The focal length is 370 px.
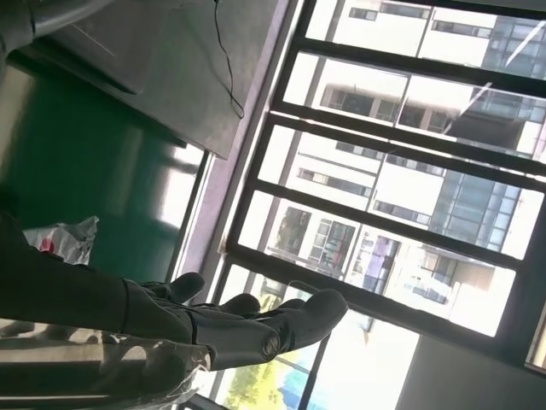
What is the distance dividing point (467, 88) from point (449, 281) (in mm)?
1219

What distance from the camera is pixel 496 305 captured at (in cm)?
219.4

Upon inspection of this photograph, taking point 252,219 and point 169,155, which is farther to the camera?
point 252,219

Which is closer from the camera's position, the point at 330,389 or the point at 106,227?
the point at 106,227

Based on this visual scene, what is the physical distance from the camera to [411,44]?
8.394 ft

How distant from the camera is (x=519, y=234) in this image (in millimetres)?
2212

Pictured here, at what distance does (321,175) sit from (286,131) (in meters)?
0.425

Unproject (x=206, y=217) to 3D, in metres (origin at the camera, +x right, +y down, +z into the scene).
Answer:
(-0.458, 0.084, 2.469)

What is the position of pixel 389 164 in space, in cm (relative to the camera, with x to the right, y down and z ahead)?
(76.2, -26.7, 248.9)

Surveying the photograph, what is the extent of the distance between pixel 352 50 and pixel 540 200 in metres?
1.515

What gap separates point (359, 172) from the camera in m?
2.531

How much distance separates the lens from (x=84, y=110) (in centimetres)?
40.9

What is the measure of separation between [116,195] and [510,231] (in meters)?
2.352

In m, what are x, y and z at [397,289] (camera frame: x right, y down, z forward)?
(0.777, 0.527, 2.352)

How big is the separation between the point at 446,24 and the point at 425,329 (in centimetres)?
196.4

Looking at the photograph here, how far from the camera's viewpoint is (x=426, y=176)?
2.413 meters

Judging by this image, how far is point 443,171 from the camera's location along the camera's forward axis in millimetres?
2389

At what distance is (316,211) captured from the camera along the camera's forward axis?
2565 millimetres

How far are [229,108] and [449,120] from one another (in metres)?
2.121

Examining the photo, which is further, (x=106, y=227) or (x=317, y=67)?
(x=317, y=67)

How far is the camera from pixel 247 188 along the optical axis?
8.951 feet
